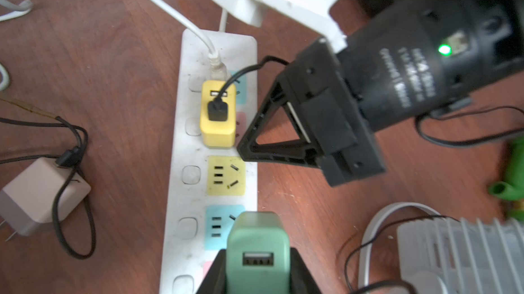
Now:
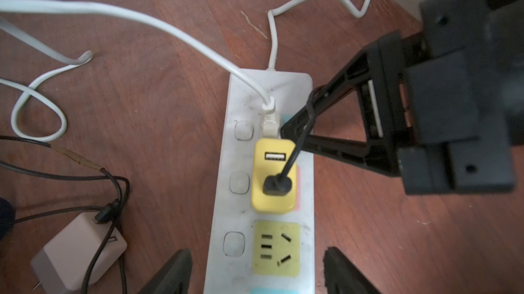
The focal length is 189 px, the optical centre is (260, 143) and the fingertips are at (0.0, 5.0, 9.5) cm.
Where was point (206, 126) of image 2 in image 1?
[163, 83]
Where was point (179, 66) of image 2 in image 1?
[132, 25]
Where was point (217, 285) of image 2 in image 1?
[178, 206]
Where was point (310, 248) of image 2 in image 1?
[253, 174]
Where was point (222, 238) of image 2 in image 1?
[181, 171]
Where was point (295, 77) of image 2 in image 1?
[242, 39]
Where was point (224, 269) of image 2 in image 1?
[183, 194]
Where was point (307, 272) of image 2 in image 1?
[251, 191]
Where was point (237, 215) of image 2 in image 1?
[192, 152]
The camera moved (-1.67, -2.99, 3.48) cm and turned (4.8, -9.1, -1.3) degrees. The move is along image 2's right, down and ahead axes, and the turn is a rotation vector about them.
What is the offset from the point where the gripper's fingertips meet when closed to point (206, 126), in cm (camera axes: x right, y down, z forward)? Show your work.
Same point in image 1: (163, 83)
Lens distortion: small, but non-square pixels can throw off triangulation
Depth ≈ 19.4 cm
Right of the camera ≈ -5.5 cm
Down from the camera ≈ -1.6 cm
Offset = (right, down, depth) - fingertips = (-5.5, -1.6, 19.4) - (0.0, 5.0, 9.5) = (-5.5, -6.6, 9.9) cm
Would closing now pinch that exact spot? no
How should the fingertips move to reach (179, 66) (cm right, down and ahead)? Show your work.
Same point in image 1: (132, 25)
Lens distortion: small, but non-square pixels can throw off triangulation
Depth ≈ 21.2 cm
Right of the camera ≈ -9.1 cm
Down from the camera ≈ -8.1 cm
Offset = (right, down, depth) - fingertips = (-9.1, -8.1, 21.2) - (0.0, 5.0, 9.5) = (-9.1, -13.1, 11.7) cm
Would closing now pinch that exact spot? no
